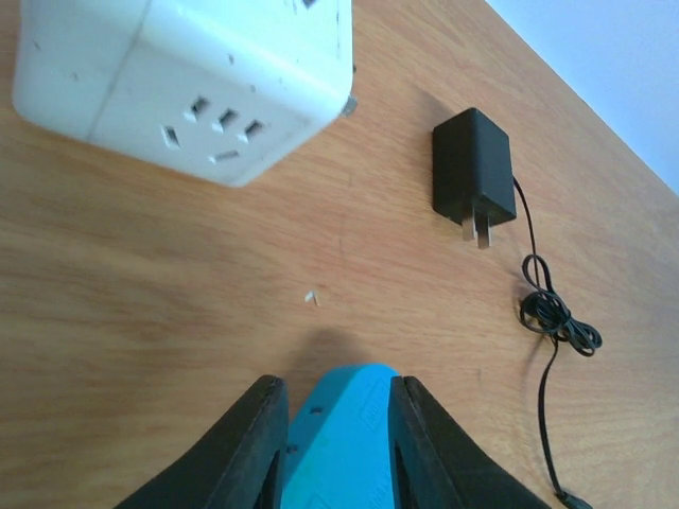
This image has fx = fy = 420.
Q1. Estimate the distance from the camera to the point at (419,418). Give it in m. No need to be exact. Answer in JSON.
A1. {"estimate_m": 0.07}

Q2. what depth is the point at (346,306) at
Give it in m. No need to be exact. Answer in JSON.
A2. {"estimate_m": 0.15}

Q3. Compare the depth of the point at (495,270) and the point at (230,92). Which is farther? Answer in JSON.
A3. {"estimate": "point at (495,270)"}

